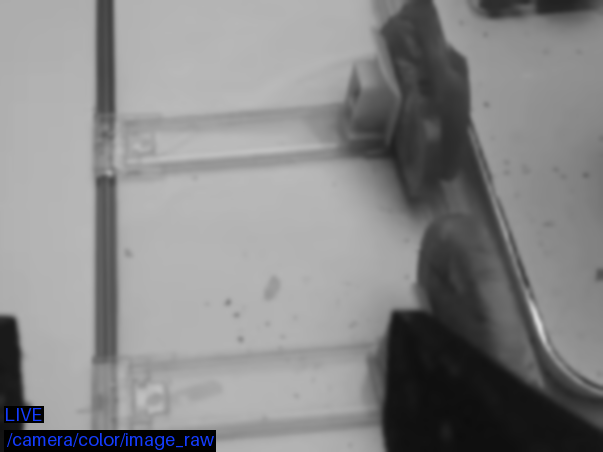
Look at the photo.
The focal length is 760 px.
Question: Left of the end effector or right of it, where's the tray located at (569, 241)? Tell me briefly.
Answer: Right, no doubt.

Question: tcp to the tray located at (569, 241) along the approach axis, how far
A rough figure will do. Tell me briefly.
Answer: 21 cm along the approach axis.

